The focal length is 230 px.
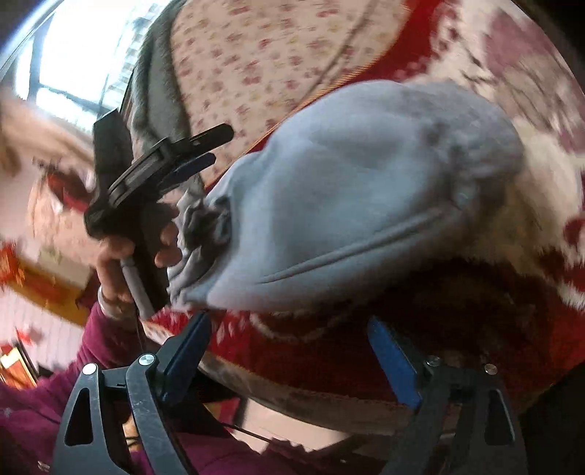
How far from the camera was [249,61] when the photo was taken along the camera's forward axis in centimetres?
39.9

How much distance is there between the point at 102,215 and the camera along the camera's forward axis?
0.491 ft

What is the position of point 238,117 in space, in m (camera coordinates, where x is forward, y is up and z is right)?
(0.513, 0.358, -0.138)

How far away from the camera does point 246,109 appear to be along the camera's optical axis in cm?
48.9

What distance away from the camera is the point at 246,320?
0.885 feet

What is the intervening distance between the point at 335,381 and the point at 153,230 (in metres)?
0.215

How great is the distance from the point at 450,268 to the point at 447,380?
0.317ft

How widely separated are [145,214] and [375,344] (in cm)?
21.6

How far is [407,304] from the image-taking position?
0.144 meters

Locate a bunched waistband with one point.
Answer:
(205, 227)

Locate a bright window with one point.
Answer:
(84,61)

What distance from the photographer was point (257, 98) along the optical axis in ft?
1.503

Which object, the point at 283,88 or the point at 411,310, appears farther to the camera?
the point at 283,88

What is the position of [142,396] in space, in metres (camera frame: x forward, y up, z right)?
(0.052, -0.049, -0.050)

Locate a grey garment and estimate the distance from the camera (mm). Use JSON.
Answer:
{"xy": [153, 84], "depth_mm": 475}

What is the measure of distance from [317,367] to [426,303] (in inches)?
4.18

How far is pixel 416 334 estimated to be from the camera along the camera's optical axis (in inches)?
5.12

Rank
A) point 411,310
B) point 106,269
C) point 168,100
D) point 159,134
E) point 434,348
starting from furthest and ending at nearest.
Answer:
point 159,134, point 168,100, point 106,269, point 411,310, point 434,348

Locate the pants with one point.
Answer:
(358, 190)

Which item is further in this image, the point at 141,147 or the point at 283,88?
the point at 141,147

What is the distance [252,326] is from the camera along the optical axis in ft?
0.846
